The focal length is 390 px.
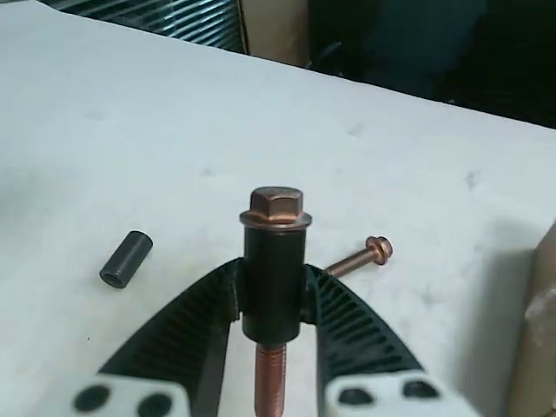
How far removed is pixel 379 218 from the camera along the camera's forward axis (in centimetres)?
29.7

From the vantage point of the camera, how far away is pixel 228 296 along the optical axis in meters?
0.116

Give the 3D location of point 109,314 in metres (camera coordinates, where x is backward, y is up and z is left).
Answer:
(-0.235, -0.063, 0.106)

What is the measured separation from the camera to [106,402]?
0.072 meters

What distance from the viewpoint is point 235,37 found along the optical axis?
3.571ft

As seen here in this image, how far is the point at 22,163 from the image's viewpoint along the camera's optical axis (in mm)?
340

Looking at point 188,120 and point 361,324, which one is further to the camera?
point 188,120

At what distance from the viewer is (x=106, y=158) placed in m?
0.347

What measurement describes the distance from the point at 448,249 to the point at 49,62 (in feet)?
1.682

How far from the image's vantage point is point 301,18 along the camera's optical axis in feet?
4.218

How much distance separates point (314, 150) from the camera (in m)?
0.360

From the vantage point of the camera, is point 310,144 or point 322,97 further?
point 322,97

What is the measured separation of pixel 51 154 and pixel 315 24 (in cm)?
117.4

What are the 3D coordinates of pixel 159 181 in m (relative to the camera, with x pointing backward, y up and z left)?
(-0.326, 0.023, 0.105)

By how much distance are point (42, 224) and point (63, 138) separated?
117mm

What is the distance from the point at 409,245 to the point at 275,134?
17.2 cm

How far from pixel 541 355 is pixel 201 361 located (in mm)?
168

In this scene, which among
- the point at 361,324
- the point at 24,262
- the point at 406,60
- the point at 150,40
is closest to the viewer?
the point at 361,324

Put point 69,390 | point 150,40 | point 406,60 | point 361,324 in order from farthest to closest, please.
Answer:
point 150,40
point 406,60
point 361,324
point 69,390

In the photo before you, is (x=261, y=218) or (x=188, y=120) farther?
(x=188, y=120)

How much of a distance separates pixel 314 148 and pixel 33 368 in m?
0.263

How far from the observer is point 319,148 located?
0.363m

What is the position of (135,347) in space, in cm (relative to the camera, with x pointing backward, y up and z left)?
(-8.9, -3.2, 3.4)
